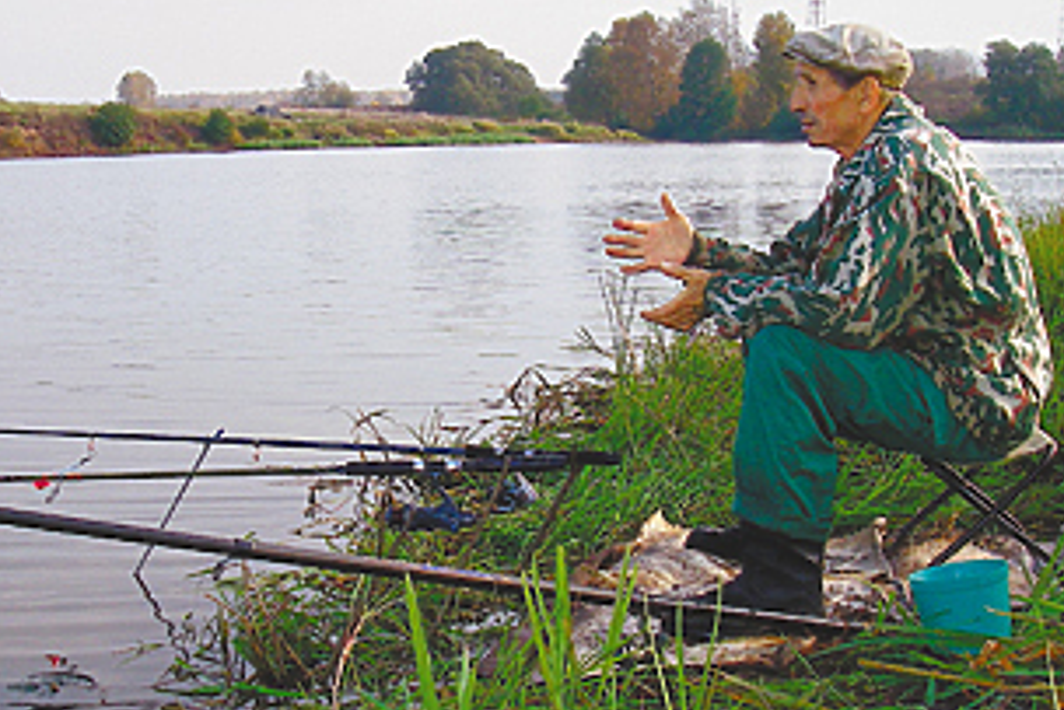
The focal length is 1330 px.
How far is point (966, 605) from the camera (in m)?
2.840
